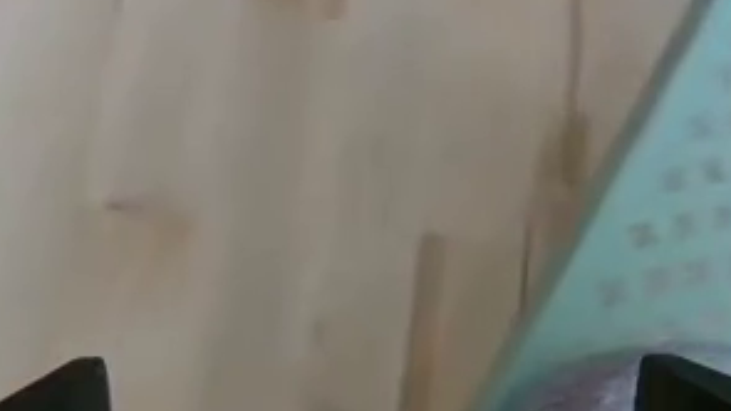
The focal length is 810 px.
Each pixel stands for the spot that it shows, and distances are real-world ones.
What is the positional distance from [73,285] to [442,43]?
0.177m

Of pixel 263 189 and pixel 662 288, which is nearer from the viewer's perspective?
pixel 662 288

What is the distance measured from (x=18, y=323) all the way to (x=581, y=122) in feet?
0.783

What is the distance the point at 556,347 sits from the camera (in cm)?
18.1

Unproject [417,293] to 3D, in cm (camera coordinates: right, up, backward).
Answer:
(2.0, -3.5, -31.9)

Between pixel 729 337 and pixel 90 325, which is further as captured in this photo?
pixel 90 325

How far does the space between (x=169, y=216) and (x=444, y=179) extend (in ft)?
0.362

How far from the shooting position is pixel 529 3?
0.357 meters

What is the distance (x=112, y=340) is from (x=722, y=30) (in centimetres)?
21.8

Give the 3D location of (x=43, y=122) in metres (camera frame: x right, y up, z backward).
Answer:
(-0.120, 0.031, -0.299)

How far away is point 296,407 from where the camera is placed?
0.980 ft

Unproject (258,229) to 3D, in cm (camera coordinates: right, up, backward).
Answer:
(-4.1, -0.9, -31.0)

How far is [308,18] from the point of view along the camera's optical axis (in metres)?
0.333

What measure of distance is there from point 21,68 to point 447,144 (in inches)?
6.61

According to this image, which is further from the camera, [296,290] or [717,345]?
[296,290]

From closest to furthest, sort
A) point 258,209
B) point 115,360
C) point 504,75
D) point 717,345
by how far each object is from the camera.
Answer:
point 717,345 < point 115,360 < point 258,209 < point 504,75

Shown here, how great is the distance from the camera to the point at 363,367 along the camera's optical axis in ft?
1.010

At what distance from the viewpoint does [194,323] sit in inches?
11.68

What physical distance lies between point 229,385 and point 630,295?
0.528 ft

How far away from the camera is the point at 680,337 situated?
0.618 feet

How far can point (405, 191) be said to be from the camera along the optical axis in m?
0.327

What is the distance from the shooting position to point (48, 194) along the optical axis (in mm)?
294

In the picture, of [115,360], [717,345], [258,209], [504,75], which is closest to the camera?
[717,345]
